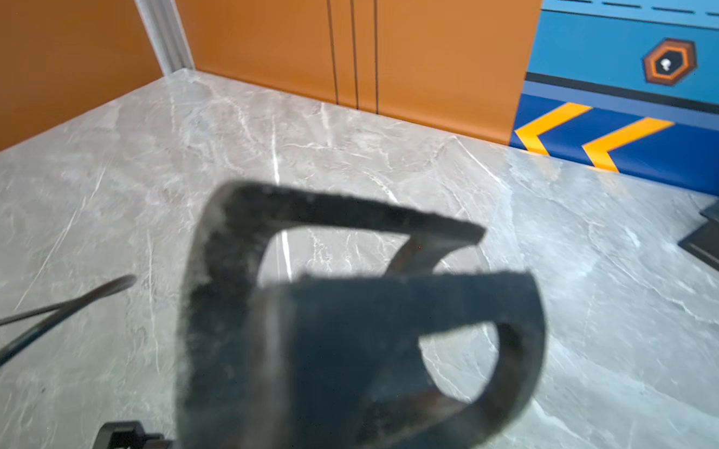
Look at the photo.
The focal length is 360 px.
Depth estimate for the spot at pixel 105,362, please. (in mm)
279
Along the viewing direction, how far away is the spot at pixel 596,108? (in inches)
16
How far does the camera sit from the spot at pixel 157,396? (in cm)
26
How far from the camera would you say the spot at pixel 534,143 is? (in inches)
19
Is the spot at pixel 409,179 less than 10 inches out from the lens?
nope
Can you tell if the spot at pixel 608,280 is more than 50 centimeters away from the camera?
nope
